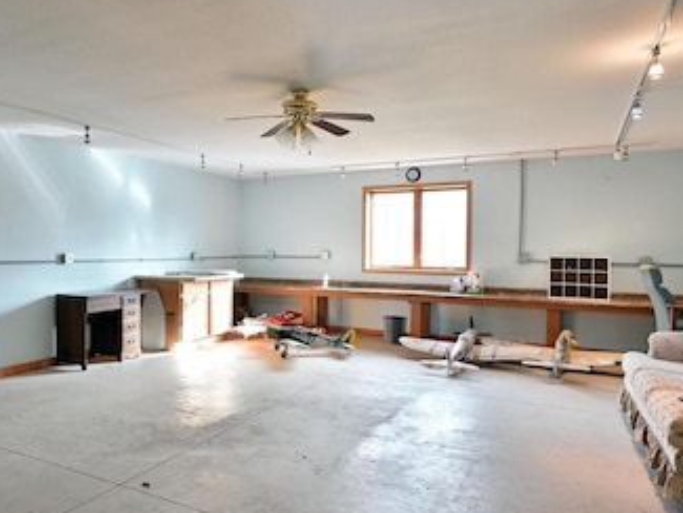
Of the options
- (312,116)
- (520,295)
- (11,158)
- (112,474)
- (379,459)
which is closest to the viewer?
(112,474)

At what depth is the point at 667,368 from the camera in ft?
14.9

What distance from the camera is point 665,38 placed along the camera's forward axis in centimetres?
355

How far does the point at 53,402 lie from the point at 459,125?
4704 mm

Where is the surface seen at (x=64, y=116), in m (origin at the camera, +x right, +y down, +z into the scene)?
(-2.64, -1.33, 4.60)

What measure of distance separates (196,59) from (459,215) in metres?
5.74

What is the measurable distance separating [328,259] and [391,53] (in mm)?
5710

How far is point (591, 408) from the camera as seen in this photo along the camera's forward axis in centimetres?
515

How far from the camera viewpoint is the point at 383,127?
5.63 meters

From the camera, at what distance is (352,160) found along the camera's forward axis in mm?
7690

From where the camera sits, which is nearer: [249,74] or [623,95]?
[249,74]

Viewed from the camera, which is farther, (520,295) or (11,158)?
(520,295)

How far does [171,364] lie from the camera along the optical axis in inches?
240

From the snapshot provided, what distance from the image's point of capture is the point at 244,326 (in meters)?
7.89

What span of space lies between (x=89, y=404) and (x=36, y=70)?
110 inches

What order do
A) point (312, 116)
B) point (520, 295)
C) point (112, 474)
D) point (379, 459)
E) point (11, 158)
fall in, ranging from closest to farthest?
point (112, 474) < point (379, 459) < point (312, 116) < point (11, 158) < point (520, 295)

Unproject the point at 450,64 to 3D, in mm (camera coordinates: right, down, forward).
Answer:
(669, -1287, 3792)

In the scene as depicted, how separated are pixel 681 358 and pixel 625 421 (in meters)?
0.70

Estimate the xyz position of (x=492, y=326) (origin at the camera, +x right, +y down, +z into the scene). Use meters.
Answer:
(1.98, 0.99, 8.14)

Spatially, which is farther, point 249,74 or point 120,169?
point 120,169

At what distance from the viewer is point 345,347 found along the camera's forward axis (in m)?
7.21

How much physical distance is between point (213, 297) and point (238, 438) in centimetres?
404

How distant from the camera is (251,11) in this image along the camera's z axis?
2.71m
